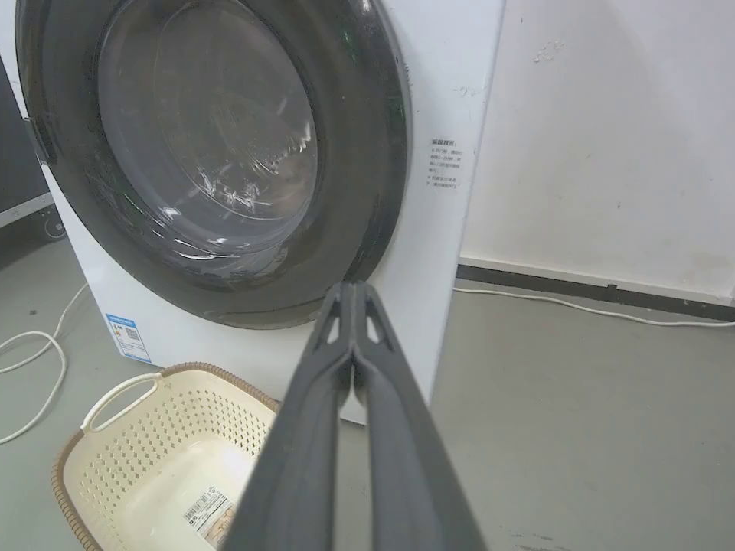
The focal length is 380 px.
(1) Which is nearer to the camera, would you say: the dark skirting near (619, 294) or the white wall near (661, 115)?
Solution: the white wall
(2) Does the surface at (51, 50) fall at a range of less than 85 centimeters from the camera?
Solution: yes
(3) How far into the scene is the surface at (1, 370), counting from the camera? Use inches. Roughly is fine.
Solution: around 28 inches
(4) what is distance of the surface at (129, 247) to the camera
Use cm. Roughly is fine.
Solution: around 51 centimeters
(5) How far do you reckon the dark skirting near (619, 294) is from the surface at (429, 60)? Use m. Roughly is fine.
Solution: around 0.87 meters
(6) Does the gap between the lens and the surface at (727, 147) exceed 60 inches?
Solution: no
